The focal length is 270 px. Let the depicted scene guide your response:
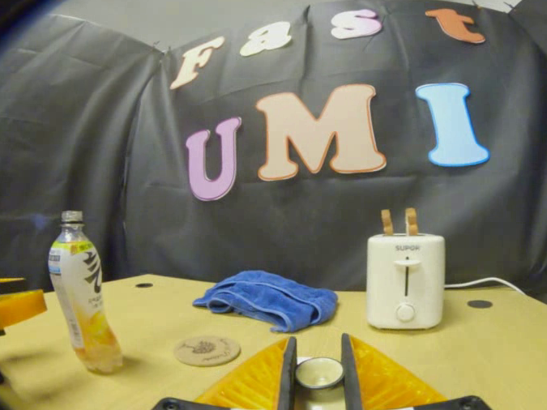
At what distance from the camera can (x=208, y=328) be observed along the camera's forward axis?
1.338ft

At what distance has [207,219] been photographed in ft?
3.15

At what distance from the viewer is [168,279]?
2.788 ft

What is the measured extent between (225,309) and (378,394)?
0.48 meters

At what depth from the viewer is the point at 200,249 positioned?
96.2 centimetres

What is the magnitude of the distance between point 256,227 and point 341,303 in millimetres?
415

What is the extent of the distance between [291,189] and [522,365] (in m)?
0.75

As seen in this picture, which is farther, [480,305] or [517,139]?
[517,139]

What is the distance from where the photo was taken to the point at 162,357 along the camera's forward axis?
0.28m

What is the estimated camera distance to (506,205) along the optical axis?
1.607 ft

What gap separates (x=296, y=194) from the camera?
0.80 meters

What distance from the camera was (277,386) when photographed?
8.3 cm

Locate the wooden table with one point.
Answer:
(532, 358)

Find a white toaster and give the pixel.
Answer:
(404, 279)

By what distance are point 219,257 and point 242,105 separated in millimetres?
637

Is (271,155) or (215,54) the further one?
(215,54)

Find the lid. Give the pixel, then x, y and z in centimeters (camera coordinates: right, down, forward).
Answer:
(319, 403), at (1.6, 10.3, 8.5)

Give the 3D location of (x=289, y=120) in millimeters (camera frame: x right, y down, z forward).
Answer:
(43, -315, 807)

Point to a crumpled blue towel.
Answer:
(265, 299)

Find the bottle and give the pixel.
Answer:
(83,301)

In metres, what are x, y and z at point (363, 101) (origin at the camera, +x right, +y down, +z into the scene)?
(0.260, -0.372, 0.712)

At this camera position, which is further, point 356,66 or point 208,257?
point 208,257
